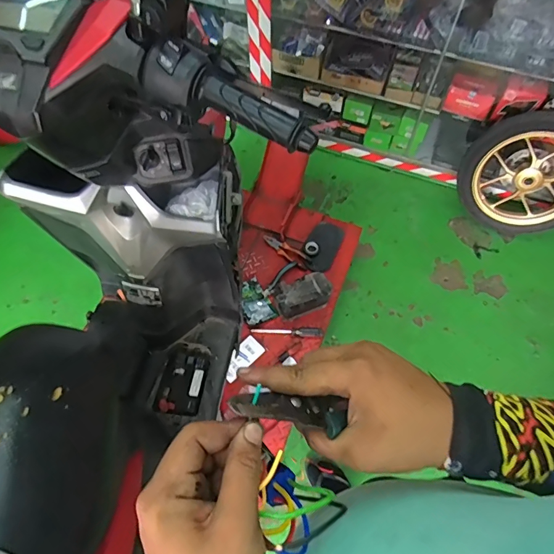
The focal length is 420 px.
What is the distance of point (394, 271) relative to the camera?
1626mm

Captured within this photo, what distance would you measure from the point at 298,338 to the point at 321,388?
105.6cm

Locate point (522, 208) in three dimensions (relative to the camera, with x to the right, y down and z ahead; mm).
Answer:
(1010, -283, 1724)

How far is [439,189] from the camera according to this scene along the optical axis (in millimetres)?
1820

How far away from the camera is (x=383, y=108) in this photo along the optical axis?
1.738 meters

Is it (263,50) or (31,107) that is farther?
(263,50)

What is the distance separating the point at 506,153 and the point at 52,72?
165.0 cm

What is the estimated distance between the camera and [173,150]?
62.6 centimetres

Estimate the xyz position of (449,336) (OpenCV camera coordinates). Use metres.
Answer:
(0.638, 0.220, 1.551)

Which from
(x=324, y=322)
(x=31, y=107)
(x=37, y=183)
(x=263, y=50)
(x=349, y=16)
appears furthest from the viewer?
(x=263, y=50)

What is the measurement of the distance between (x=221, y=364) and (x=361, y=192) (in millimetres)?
1155

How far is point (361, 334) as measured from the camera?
1.542 m

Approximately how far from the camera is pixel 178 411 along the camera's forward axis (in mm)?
963

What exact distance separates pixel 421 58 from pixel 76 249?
1520 mm

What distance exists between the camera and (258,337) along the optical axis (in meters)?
1.356

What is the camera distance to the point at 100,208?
757mm

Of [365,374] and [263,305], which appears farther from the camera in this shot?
[263,305]

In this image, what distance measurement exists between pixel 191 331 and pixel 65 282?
0.820 metres

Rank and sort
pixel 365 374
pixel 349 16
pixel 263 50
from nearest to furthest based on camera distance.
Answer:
pixel 365 374 < pixel 349 16 < pixel 263 50

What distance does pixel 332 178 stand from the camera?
6.292 feet

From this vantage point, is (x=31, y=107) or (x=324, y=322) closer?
(x=31, y=107)

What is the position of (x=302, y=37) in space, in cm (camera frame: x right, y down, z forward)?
(10.6, -99.2, 174.1)

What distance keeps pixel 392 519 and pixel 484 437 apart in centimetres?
8.5
